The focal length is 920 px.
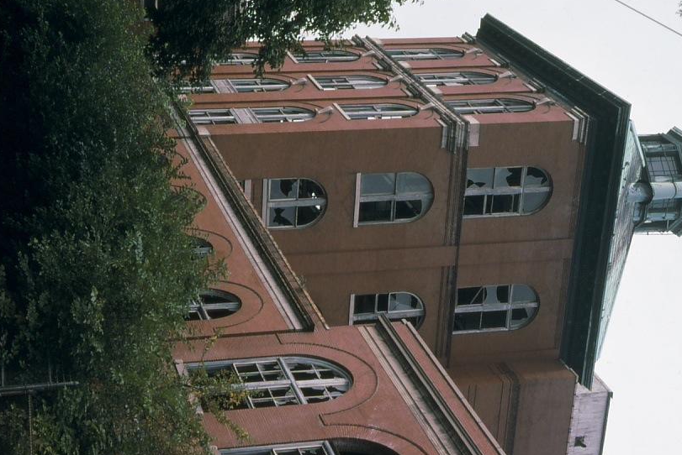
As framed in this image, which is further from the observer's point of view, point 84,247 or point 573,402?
point 573,402

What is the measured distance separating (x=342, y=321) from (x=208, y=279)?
570 inches

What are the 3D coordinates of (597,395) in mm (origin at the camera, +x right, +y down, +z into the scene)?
(10143, 6667, 36397)

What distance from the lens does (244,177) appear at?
30769 mm

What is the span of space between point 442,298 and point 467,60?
12.6 meters

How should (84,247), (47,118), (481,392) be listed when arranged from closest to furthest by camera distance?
1. (84,247)
2. (47,118)
3. (481,392)

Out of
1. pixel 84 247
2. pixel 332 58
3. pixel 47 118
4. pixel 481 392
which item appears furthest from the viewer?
pixel 332 58

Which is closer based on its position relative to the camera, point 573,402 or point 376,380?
point 376,380

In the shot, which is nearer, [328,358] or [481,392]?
[328,358]

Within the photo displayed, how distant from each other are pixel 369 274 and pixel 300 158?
16.5 feet

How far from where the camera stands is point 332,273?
3256 centimetres

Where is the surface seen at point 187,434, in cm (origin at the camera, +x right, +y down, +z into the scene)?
(-265, 357, 1579)

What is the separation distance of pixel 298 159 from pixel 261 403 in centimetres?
1232

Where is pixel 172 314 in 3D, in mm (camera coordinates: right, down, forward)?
(-3086, 1597, 16893)

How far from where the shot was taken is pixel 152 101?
22520 mm

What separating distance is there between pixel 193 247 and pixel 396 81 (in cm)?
1942

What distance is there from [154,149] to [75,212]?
5.81m

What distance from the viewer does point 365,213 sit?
32.3 metres

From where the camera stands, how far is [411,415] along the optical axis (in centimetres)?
2014

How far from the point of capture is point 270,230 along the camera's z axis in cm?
3147

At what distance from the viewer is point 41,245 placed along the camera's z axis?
53.3ft

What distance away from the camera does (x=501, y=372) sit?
111 feet

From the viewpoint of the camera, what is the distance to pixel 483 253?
1321 inches
